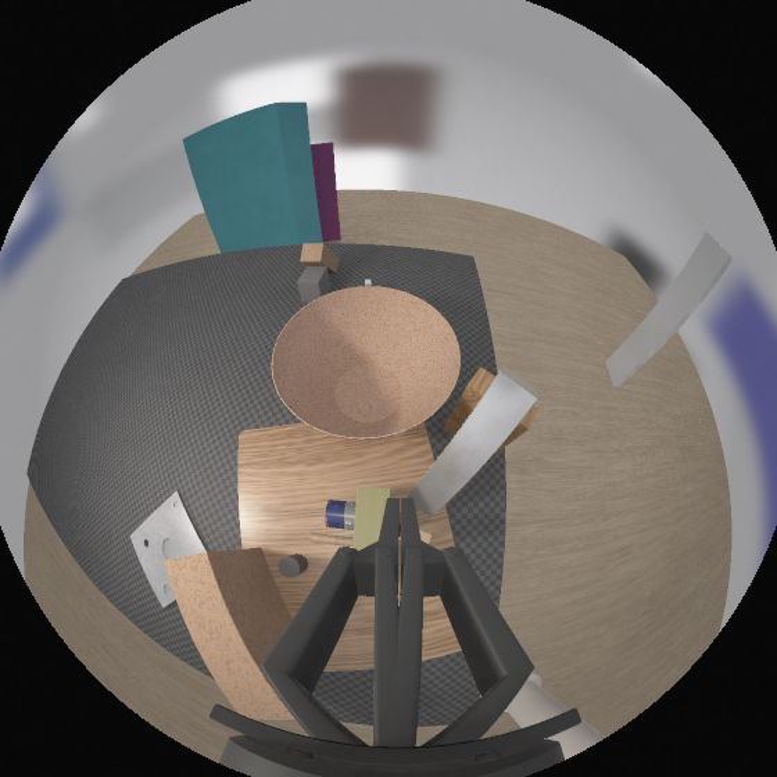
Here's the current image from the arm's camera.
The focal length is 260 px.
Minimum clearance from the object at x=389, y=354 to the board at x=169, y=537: 0.29 metres
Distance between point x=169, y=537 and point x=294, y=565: 0.26 metres
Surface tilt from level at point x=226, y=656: 0 deg
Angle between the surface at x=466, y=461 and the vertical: 35 deg
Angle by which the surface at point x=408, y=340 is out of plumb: 32 deg
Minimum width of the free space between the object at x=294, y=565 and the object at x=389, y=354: 0.18 metres
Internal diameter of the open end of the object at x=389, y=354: 0.25 metres
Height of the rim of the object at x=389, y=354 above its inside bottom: 0.12 metres
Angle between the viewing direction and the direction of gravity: 30 deg
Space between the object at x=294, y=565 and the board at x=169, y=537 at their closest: 0.13 metres
